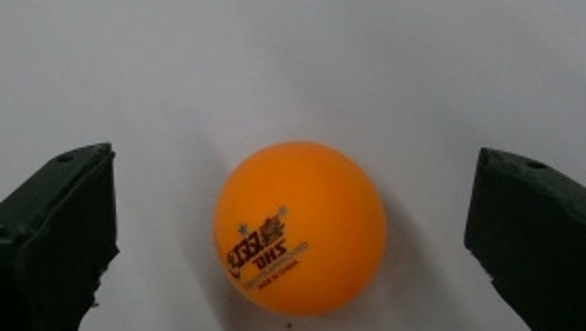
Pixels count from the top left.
Given the surface at (226, 102) and the surface at (551, 260), return the one farther from the camera.

the surface at (226, 102)

Please report the distance between the lens and the ball located at (300, 230).

3.8 inches

When you look at this picture and think about how far things are from the camera, which would you say is nearer, the surface at (433, 83) or the surface at (498, 287)?

the surface at (498, 287)

Identify whichever of the surface at (338, 291) and the surface at (197, 222) lies farther from the camera.

the surface at (197, 222)

How long would a straight line from the surface at (551, 260) to the ball located at (300, 230) be?

1.7 inches

the depth at the surface at (3, 102)?

5.9 inches

